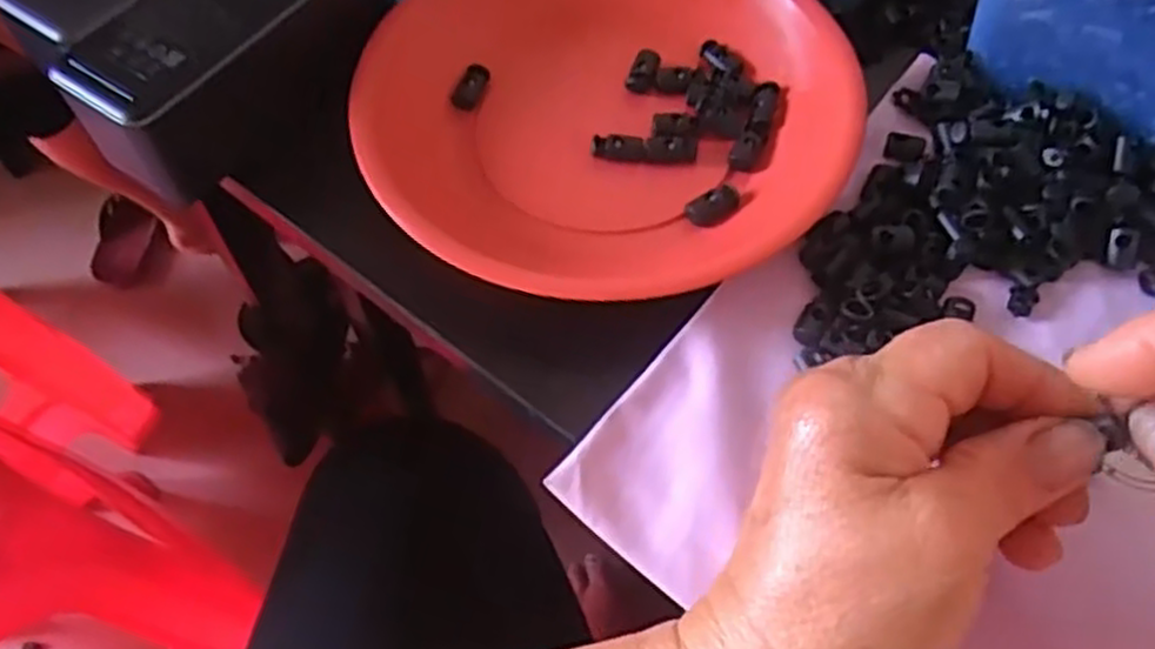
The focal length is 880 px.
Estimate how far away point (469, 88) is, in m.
0.371
